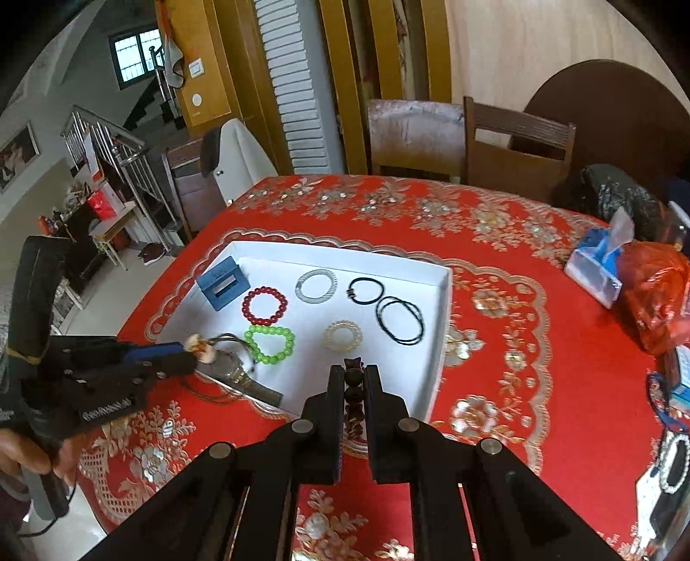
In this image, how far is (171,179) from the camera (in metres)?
0.85

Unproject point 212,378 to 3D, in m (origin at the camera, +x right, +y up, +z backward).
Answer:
(-0.157, -0.084, -0.273)

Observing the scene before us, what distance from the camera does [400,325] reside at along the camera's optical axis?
0.976 ft

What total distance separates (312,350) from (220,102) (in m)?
1.17

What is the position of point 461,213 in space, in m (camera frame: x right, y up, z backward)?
(0.205, 0.166, -0.428)

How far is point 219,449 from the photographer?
0.07 metres

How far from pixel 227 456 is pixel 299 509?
0.19m

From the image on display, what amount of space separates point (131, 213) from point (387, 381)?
2.76 m

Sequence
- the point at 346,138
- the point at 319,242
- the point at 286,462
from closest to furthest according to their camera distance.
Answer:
the point at 286,462 < the point at 319,242 < the point at 346,138

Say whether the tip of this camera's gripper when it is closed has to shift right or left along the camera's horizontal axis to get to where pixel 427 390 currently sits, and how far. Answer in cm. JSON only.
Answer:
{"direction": "right", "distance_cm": 7.6}

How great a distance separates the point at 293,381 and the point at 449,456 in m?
0.23

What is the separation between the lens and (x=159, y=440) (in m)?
0.23

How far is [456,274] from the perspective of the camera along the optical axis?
1.112ft

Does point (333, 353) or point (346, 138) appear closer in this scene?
point (333, 353)

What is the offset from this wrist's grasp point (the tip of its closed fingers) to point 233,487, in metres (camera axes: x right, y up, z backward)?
(-0.033, -0.014, 0.072)

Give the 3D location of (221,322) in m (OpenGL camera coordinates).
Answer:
(-0.173, -0.021, -0.334)

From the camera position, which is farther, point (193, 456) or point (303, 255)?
point (303, 255)

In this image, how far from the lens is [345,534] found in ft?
0.55

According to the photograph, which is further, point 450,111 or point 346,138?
point 346,138

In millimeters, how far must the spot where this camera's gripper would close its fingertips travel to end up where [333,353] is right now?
158

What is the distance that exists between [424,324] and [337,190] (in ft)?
1.23

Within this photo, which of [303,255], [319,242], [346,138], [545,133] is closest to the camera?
[303,255]

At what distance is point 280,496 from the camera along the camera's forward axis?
51 mm

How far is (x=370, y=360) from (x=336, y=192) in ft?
1.28

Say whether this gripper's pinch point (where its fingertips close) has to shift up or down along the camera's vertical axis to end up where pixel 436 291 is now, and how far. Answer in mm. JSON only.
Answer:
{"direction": "up", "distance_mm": 55}

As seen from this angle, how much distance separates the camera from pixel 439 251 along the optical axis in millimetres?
371

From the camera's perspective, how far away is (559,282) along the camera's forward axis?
1.001 ft
